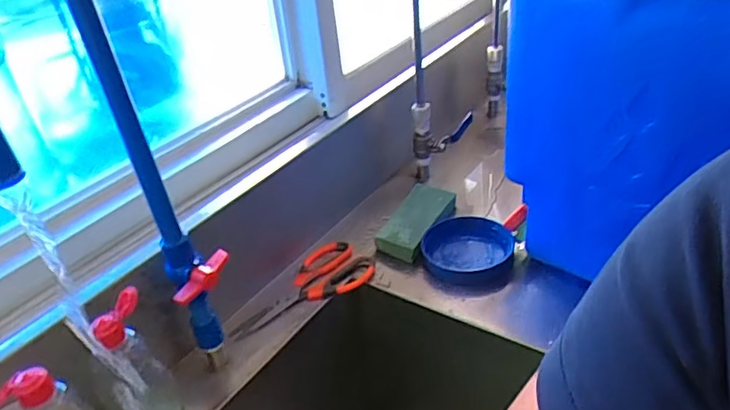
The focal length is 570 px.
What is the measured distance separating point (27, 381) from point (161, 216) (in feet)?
0.568

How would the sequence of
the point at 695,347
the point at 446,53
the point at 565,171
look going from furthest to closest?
the point at 446,53
the point at 565,171
the point at 695,347

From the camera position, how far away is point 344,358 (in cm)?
88.0

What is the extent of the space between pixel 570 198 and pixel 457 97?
60.1 centimetres

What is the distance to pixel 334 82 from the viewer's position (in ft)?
2.856

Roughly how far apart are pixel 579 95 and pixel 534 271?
0.871ft

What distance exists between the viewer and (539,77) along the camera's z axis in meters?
0.594

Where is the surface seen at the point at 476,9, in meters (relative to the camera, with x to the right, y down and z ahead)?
(0.241, -0.423, 1.243)

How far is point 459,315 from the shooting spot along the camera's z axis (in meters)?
0.694

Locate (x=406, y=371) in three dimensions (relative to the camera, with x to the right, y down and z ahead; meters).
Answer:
(0.064, 0.255, 0.880)

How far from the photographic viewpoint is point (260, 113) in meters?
0.854

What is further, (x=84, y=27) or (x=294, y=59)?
(x=294, y=59)

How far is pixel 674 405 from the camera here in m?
0.180

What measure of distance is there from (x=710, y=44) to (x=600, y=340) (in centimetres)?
38.0

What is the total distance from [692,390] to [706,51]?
407mm

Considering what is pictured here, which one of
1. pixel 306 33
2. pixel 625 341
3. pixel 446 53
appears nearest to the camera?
pixel 625 341

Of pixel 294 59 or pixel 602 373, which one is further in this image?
pixel 294 59

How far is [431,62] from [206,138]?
17.50 inches

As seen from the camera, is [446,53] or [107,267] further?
[446,53]

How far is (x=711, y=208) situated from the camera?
19.0cm

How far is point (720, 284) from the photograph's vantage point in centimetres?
17.9

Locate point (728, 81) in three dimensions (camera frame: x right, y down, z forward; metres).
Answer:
(0.309, -0.106, 0.490)

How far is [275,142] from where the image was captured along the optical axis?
0.861m
